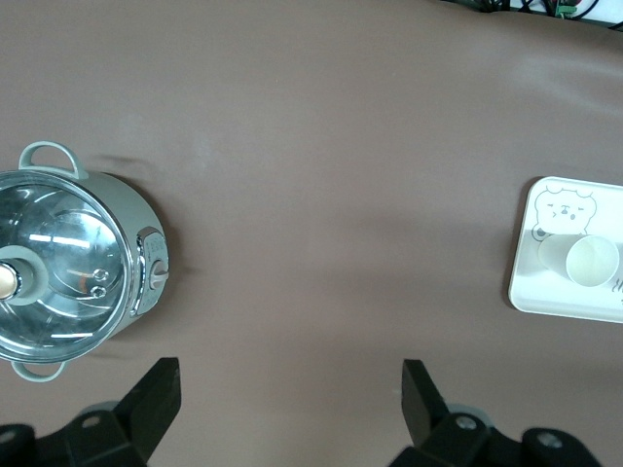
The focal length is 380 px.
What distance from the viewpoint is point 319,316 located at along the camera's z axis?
614 mm

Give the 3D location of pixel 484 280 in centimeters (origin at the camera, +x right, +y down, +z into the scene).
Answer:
(27.7, 7.0, 61.5)

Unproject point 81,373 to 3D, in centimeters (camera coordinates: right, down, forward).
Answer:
(-38.4, 22.3, 61.5)

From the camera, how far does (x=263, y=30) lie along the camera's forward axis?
1.820 feet

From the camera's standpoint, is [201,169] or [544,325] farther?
[544,325]

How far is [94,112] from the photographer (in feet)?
1.844

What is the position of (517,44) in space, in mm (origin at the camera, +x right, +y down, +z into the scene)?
(308, -294, 568)

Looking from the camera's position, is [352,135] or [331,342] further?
[331,342]

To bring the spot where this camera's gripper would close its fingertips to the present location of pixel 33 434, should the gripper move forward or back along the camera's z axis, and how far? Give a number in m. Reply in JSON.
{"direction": "back", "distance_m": 0.054}

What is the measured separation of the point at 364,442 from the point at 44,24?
82.2cm

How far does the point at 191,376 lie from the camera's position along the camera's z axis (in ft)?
2.036

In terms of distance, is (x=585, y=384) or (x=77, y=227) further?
(x=585, y=384)

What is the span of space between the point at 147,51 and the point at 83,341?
1.374 feet

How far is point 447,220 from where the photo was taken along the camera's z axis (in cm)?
60.0

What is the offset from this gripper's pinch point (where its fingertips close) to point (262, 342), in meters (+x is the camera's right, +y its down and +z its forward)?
(-0.075, 0.110, 0.452)

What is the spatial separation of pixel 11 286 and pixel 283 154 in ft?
1.235

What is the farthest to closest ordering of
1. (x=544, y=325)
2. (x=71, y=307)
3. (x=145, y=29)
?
1. (x=544, y=325)
2. (x=145, y=29)
3. (x=71, y=307)

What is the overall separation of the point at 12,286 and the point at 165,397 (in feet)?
1.237

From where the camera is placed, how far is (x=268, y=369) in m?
0.623

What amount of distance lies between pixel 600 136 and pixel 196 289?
684 mm

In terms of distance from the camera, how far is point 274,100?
568mm

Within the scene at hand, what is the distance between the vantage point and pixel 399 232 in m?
0.600

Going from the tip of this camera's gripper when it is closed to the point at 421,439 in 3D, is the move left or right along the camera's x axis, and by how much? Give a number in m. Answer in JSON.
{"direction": "right", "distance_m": 0.045}

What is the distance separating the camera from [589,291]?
0.618 meters

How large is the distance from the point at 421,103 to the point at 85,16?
1.677ft

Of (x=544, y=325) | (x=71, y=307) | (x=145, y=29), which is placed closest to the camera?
(x=71, y=307)

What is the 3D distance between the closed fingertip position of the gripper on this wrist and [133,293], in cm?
37.7
